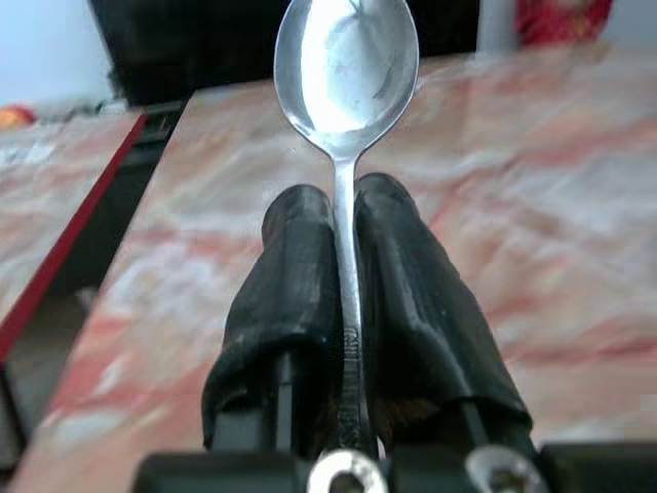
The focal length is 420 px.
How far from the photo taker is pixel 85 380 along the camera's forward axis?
8.98 inches

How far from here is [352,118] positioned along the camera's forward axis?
0.382ft

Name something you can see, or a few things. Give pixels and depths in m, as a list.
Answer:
- silver spoon (346, 71): 0.118 m

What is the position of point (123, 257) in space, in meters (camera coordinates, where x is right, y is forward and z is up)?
(-0.156, 0.319, -0.012)

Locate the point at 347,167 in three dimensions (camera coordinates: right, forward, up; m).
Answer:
(0.005, 0.111, 0.020)

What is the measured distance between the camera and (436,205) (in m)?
0.328

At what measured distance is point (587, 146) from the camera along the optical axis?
373mm

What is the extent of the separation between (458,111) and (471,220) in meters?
0.232

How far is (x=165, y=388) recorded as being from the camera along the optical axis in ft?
0.706

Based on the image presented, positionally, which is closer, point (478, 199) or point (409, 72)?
point (409, 72)

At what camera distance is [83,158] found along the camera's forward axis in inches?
22.04

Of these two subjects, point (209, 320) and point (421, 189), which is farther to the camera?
point (421, 189)

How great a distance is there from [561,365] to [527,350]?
1.6cm

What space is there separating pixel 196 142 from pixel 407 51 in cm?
44.3

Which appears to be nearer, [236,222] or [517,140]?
[236,222]

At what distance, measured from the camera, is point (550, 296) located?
9.33 inches

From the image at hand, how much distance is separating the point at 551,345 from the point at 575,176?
18.6cm

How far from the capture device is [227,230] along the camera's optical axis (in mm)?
332
